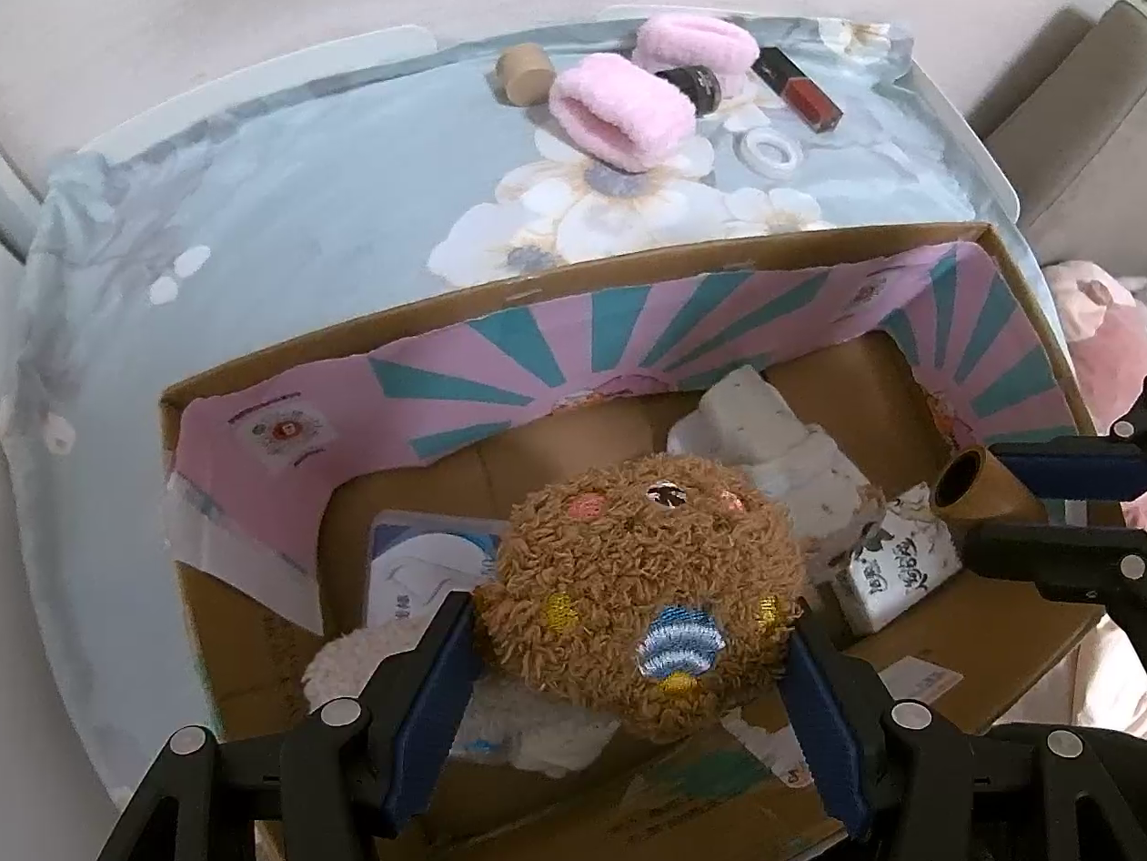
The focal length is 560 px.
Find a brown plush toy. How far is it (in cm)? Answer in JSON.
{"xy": [645, 571], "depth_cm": 10.5}
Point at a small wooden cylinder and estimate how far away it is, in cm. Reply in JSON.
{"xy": [524, 70], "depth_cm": 25.1}
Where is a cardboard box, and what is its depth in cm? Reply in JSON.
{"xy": [718, 261], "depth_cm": 16.5}
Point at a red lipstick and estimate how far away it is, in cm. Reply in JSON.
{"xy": [799, 88], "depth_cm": 30.4}
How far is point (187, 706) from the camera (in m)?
0.190
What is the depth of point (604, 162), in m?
0.280
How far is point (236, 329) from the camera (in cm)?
22.5
